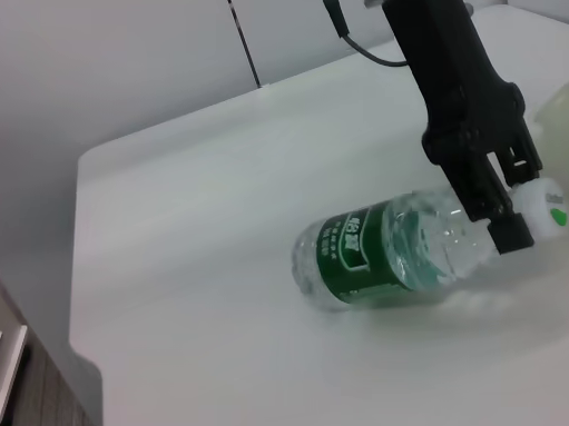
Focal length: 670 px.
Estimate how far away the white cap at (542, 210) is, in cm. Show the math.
Real size: about 3.2 cm
Endpoints: (532, 180), (551, 237)
Apparent size = sqrt((551 - 532)^2 + (237 - 180)^2) = 60 px
Distance = focal length * real size / apparent size = 670 * 3.2 / 60 = 35.7 cm
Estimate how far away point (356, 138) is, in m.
0.685
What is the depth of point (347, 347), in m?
0.427
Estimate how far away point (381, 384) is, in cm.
39.5
